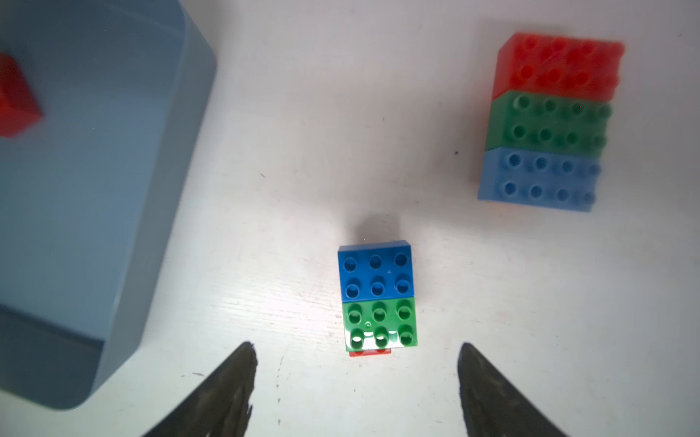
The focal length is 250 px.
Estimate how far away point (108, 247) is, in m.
0.19
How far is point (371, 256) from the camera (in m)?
0.15
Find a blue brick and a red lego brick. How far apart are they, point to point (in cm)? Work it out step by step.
Blue brick: pixel (375, 267), depth ≈ 15.6 cm
Red lego brick: pixel (567, 67), depth ≈ 14.7 cm
Offset across the image ≈ 16.1 cm
Depth offset = 15.6 − 14.7 = 0.9 cm
Straight-line distance = √(offset across the image² + depth offset²) = √(16.1² + 0.9²) = 16.1 cm
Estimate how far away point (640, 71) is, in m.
0.18
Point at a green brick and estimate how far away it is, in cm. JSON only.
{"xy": [533, 122], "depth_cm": 15.0}
